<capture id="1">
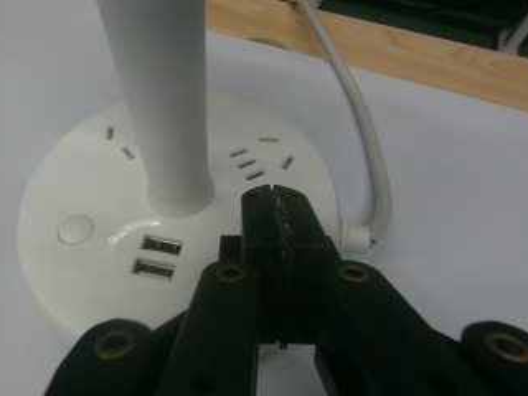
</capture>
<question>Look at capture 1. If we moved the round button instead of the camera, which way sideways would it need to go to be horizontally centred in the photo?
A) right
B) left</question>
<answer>A) right</answer>
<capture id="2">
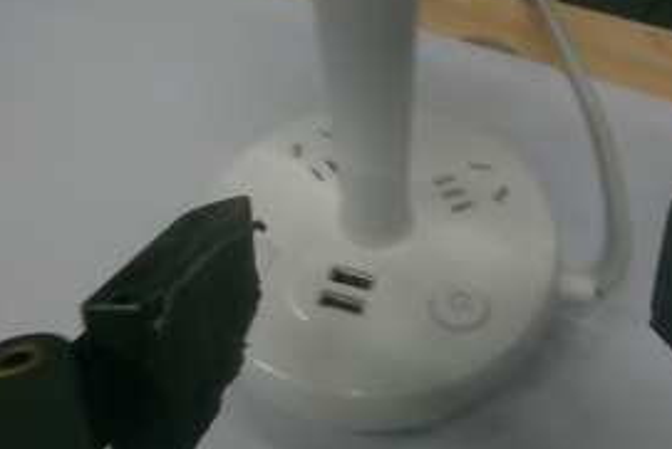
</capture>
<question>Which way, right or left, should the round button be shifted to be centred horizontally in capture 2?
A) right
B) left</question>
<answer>B) left</answer>
